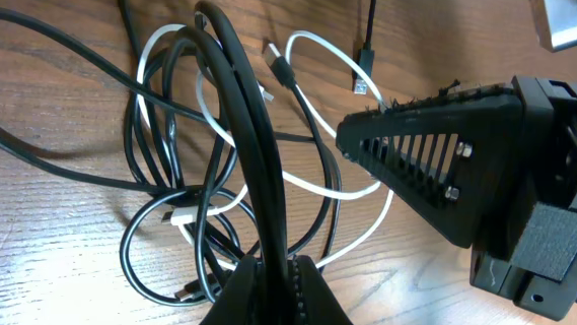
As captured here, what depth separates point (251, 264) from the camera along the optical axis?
0.279 feet

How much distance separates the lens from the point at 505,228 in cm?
13.1

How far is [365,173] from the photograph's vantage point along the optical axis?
0.340m

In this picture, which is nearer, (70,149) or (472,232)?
(472,232)

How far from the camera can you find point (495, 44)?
18.35 inches

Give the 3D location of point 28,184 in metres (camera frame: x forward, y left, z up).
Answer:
(0.173, 0.141, -0.012)

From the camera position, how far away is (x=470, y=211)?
140mm

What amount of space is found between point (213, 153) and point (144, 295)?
10.1 cm

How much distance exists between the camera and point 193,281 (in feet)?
0.789

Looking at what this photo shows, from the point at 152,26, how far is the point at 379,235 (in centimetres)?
30.1

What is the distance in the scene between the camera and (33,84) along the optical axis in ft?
0.549

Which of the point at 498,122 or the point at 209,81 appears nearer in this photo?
the point at 498,122

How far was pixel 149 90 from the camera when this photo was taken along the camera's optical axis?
0.193 meters

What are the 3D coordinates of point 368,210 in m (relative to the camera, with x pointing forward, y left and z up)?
(0.351, -0.084, -0.051)

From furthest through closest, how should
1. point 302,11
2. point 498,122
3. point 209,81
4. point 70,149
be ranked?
point 302,11 → point 209,81 → point 70,149 → point 498,122

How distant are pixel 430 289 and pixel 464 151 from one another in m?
0.388

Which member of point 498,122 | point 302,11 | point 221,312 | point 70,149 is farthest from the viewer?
point 302,11

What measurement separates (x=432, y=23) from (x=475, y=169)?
29.6 centimetres

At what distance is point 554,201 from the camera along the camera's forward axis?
0.110 m

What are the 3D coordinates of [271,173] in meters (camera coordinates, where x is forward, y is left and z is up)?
(0.072, 0.004, -0.002)

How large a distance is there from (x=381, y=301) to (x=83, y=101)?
367mm

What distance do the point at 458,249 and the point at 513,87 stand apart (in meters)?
0.414

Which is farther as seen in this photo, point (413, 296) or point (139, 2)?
point (413, 296)
